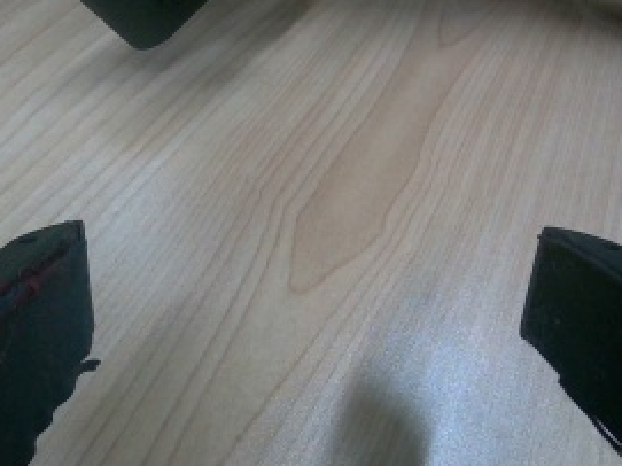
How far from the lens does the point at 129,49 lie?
162mm

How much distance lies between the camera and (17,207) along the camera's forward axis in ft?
0.40

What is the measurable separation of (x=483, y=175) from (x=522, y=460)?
8.5 centimetres

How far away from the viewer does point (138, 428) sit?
10.1cm

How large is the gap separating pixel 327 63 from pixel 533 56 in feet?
0.29

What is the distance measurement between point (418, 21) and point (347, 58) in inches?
1.73

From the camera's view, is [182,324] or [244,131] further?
[244,131]

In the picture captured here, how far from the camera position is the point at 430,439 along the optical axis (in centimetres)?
11.4

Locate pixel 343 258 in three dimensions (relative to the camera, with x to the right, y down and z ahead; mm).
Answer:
(8, 7, 136)

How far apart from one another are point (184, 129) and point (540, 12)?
0.576 feet

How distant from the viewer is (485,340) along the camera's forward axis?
0.13m

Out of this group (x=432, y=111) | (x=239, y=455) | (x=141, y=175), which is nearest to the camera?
(x=239, y=455)

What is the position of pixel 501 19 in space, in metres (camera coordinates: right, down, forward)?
(0.081, -0.092, 0.221)

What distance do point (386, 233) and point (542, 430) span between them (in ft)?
0.20

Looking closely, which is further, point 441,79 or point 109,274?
point 441,79

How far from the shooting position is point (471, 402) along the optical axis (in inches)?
4.79

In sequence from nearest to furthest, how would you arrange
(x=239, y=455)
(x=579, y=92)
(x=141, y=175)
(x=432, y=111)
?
(x=239, y=455) < (x=141, y=175) < (x=432, y=111) < (x=579, y=92)

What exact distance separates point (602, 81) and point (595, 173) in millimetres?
56

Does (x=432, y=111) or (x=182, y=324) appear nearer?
(x=182, y=324)

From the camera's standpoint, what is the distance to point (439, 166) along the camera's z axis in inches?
6.43

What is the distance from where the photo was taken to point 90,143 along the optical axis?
0.452 ft

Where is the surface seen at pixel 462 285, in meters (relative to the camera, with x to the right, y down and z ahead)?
(0.041, 0.014, 0.140)

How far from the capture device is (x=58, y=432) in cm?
9.6
